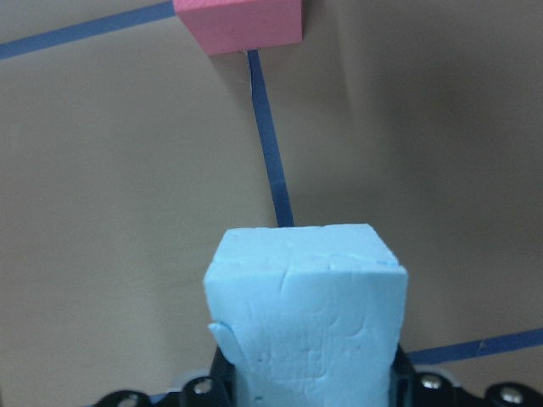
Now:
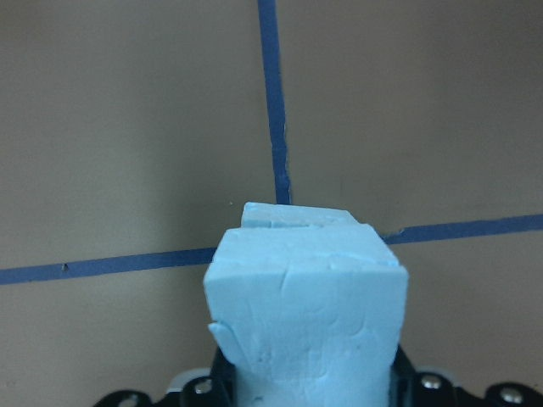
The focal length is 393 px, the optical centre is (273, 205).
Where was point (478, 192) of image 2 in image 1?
out of view
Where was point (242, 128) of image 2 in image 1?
out of view
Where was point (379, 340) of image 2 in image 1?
moved
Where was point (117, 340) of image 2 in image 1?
out of view
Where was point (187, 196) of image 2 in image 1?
out of view
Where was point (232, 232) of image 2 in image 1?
moved
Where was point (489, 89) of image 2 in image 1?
out of view
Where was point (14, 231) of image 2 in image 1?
[427, 310]
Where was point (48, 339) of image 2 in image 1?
out of view
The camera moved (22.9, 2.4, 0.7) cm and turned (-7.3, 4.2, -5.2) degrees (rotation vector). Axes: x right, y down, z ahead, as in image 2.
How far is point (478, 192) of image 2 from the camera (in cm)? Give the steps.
Match in image 1: out of view, so can't triangulate
Depth ≈ 23.6 cm
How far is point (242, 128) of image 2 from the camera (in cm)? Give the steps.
Match in image 1: out of view, so can't triangulate
Depth ≈ 23.2 cm
